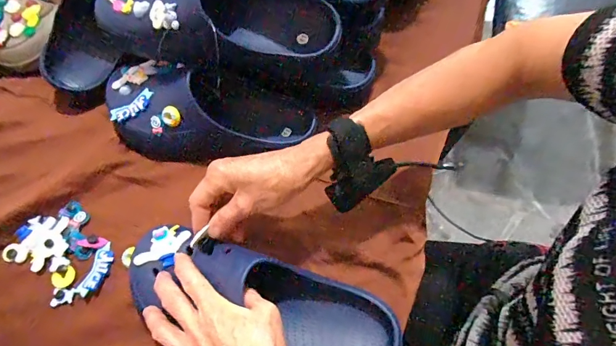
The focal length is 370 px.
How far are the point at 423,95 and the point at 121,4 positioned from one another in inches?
13.23

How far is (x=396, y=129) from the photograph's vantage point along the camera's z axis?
13.59 inches

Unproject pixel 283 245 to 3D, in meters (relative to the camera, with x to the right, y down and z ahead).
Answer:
(-0.028, 0.085, 0.433)

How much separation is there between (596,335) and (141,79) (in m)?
0.496

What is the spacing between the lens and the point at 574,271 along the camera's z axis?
0.234 metres

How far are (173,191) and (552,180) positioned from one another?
1.102m

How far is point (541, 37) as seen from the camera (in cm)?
32.5

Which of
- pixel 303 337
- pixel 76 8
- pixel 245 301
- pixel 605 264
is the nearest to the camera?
pixel 605 264

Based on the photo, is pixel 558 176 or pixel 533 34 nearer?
pixel 533 34

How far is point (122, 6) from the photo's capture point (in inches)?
15.89

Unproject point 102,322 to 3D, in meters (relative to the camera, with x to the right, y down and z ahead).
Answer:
(-0.226, 0.164, 0.404)

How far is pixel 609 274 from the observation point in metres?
0.215

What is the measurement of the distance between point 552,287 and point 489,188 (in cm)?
99.8

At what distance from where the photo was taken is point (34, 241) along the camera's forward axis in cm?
42.9

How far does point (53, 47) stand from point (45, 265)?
0.273m

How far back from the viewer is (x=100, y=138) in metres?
0.493

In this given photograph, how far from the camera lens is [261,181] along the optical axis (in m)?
0.337

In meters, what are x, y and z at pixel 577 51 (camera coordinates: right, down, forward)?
(0.190, -0.086, 0.271)

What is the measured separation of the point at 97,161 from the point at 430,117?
1.348 feet

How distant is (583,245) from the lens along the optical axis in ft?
0.792

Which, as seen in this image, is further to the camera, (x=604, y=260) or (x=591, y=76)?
(x=591, y=76)

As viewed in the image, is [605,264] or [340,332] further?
[340,332]

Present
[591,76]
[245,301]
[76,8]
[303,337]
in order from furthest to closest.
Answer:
[76,8] → [303,337] → [245,301] → [591,76]
